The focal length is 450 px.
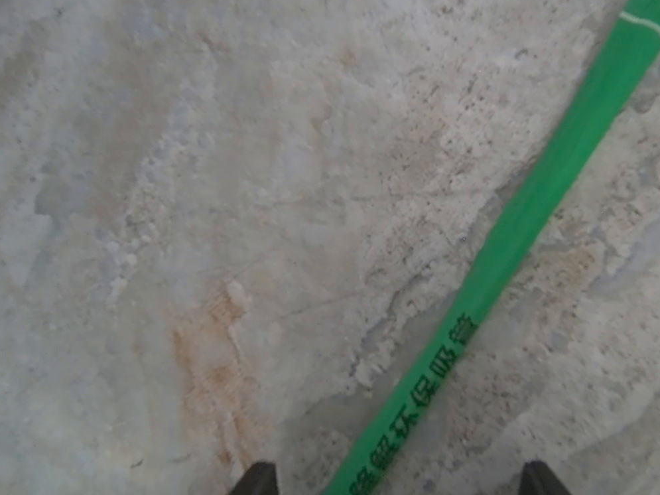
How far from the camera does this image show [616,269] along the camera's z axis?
0.092 metres

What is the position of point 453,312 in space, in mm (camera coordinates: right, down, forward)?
(28, 13, 98)

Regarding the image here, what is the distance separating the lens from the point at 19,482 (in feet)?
0.398

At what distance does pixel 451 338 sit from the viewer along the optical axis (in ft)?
0.318

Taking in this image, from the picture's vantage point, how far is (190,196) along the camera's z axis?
114 mm

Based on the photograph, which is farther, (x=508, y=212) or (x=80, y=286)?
(x=80, y=286)

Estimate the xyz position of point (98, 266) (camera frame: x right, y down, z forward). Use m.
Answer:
(-0.054, 0.004, 0.119)

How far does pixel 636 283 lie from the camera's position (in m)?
0.091

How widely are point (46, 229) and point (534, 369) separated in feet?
0.395

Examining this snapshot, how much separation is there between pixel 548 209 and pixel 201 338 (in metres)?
0.085

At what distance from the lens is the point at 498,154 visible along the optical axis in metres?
0.099

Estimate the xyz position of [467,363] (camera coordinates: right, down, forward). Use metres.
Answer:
(0.032, 0.025, 0.099)

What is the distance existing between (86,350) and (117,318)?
1.0cm

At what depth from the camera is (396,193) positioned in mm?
104

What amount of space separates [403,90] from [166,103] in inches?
2.29

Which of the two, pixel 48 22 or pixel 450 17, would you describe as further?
pixel 48 22

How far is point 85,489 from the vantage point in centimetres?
11.8

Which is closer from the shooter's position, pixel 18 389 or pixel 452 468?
pixel 452 468

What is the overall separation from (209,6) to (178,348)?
78 millimetres

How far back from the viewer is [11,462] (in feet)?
0.400

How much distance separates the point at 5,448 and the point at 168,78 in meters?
0.091
